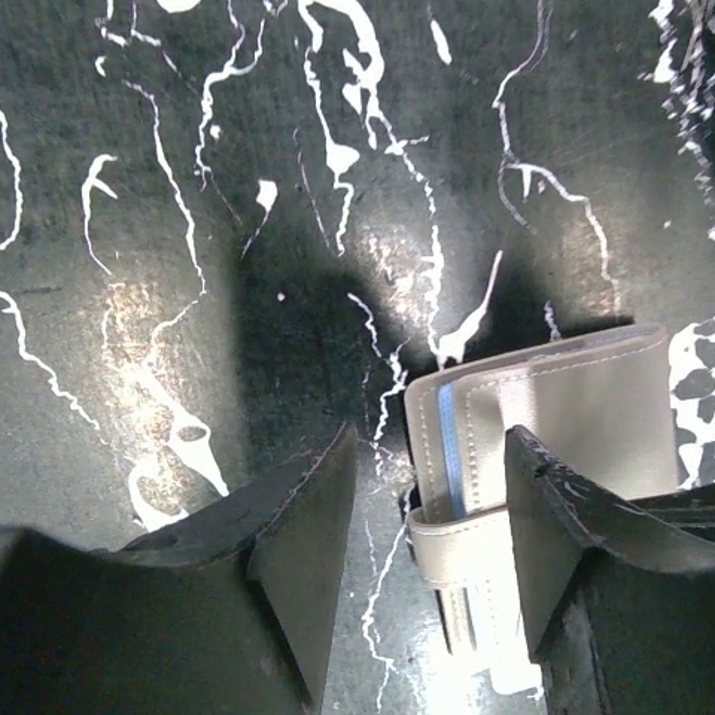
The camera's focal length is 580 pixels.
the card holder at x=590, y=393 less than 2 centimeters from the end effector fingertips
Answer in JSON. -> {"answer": false}
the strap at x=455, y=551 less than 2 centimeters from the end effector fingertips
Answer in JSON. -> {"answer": false}
